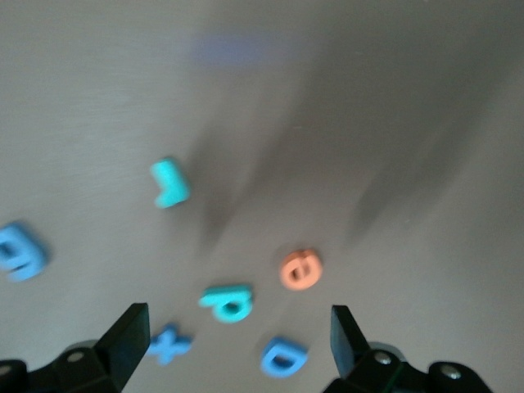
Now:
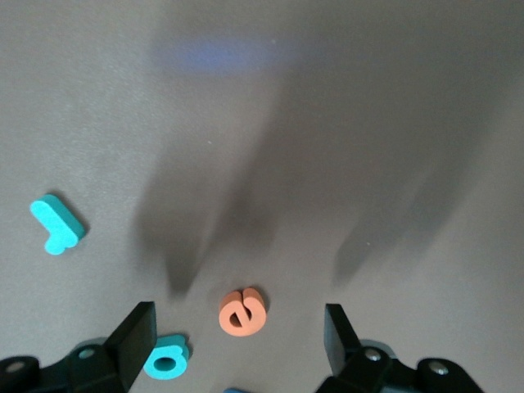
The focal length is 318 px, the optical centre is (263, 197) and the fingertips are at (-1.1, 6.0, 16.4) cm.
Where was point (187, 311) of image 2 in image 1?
[254, 264]
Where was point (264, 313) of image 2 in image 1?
[319, 270]
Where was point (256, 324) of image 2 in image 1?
[312, 278]
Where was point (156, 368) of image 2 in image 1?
[224, 311]
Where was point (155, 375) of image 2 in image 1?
[223, 317]
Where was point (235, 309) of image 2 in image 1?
[296, 265]
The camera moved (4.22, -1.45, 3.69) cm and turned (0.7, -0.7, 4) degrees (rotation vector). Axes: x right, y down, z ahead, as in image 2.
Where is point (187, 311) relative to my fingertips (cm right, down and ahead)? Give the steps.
Same point in image 1: (254, 264)
Lens distortion: small
Without the rotation = (254, 264) rotated by (-0.7, 0.7, -4) degrees = (263, 268)
Shift in x = 263 - 187 = 76 px
Pixels from centre = 263 - 263 = 0 px
Depth = (focal length * move right - pixels from centre * move ahead) / shift = (318 * 4.22 - 0 * 3.69) / 76 = (1341.96 - 0) / 76 = 1341.96 / 76 = 17.7 cm
Right of the camera = (x - centre x) * depth / focal length = (187 - 263) * 17.7 / 318 = -4.2 cm
Down from the camera = (y - centre y) * depth / focal length = (311 - 197) * 17.7 / 318 = 6.3 cm
From the fingertips = (right, down, depth) - fingertips = (-4.2, 6.3, 17.7) - (-1.1, 6.0, 16.4) = (-3.1, 0.3, 1.3) cm
Between the fingers? maybe
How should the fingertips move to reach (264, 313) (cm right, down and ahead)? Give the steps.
Same point in image 1: (319, 270)
Lens distortion: small
Without the rotation = (319, 270) rotated by (-0.7, 0.7, -4) degrees = (328, 270)
Shift in x = 328 - 264 = 64 px
Pixels from centre = 328 - 263 = 65 px
Depth = (focal length * move right - pixels from centre * move ahead) / shift = (318 * 4.22 - 65 * 3.69) / 64 = (1341.96 - 239.85) / 64 = 1102.11 / 64 = 17.2 cm
Right of the camera = (x - centre x) * depth / focal length = (264 - 263) * 17.2 / 318 = 0.1 cm
Down from the camera = (y - centre y) * depth / focal length = (313 - 197) * 17.2 / 318 = 6.3 cm
From the fingertips = (right, down, depth) - fingertips = (0.1, 6.3, 17.2) - (-1.1, 6.0, 16.4) = (1.2, 0.3, 0.8) cm
Between the fingers? maybe
